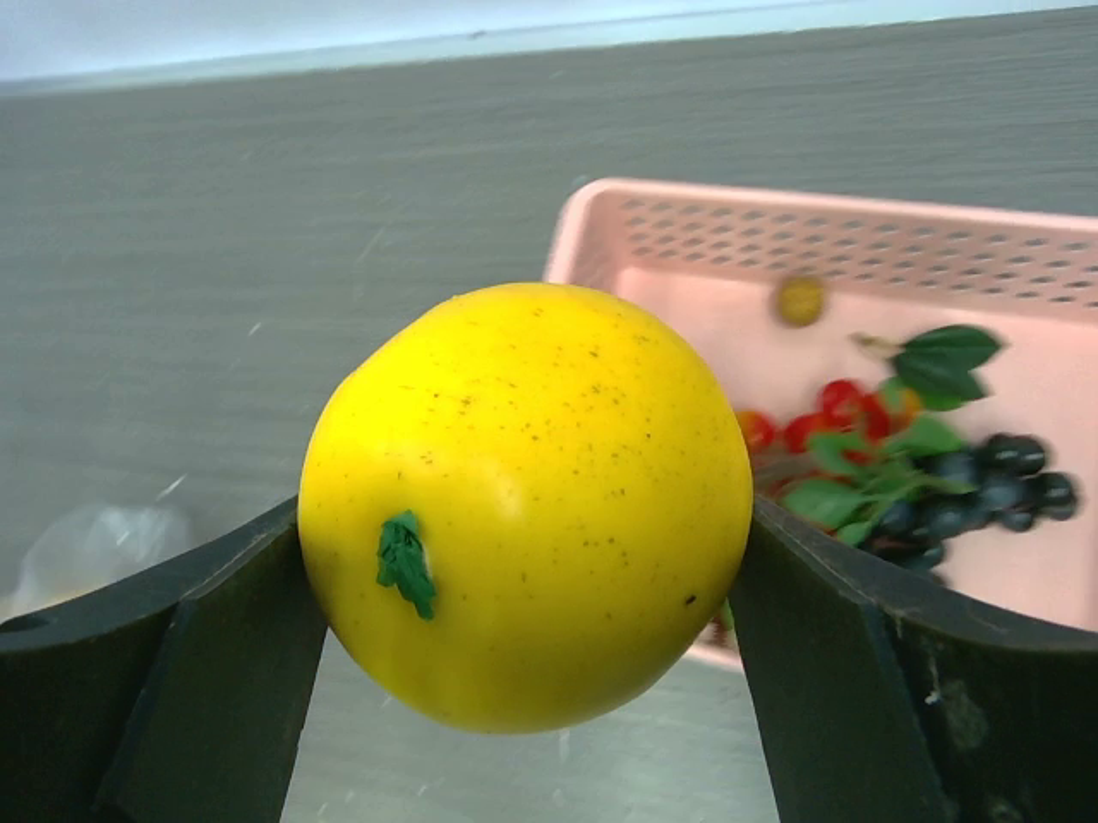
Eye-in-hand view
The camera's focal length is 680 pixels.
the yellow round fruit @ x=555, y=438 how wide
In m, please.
0.075 m

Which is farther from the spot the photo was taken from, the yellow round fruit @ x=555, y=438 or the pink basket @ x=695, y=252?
the pink basket

